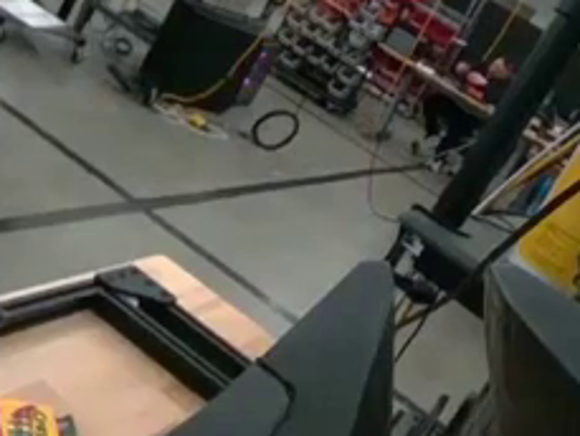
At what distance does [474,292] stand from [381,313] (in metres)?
0.97

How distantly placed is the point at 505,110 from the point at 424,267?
9.19 inches

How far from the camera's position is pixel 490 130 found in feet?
3.52

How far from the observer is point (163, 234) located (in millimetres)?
3142

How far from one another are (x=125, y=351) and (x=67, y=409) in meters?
0.11

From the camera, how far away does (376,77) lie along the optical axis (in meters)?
5.15

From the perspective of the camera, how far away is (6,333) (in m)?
0.68

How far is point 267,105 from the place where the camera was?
530.2 centimetres

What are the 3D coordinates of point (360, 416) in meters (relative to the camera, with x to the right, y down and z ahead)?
(0.006, 0.016, 0.069)

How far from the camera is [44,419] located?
1.959 ft

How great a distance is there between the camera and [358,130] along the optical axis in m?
5.60

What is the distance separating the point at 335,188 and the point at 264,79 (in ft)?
2.73

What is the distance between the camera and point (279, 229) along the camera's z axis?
3.76 m

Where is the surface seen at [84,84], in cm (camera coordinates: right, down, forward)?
(-99.9, -66.2, 410.6)

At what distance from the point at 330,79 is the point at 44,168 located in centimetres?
254.4

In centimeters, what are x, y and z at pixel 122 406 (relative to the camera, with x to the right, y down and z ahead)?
(-12.9, 14.6, 67.2)

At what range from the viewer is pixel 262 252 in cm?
346.6
